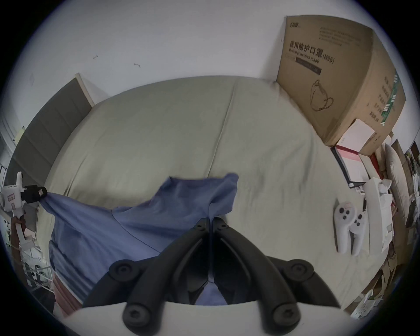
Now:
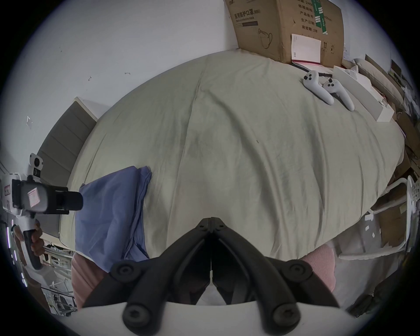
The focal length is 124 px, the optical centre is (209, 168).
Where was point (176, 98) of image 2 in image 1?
[175, 176]
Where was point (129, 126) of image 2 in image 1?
[109, 182]
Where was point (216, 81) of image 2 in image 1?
[239, 168]
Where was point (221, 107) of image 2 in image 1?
hidden
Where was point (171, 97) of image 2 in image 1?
[168, 166]
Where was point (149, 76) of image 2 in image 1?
[161, 77]
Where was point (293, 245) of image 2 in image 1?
out of view
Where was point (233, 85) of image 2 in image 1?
[259, 200]
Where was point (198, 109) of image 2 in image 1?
hidden
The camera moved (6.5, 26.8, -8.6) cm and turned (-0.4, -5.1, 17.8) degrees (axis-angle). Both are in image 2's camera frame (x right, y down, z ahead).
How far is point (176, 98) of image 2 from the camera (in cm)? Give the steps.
Same point in image 1: (175, 176)
Lens distortion: too large to triangulate
Depth by eye ≈ 36.3 cm
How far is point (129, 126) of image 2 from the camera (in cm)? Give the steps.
Same point in image 1: (109, 182)
Lens distortion: too large to triangulate
Depth by eye ≈ 37.7 cm
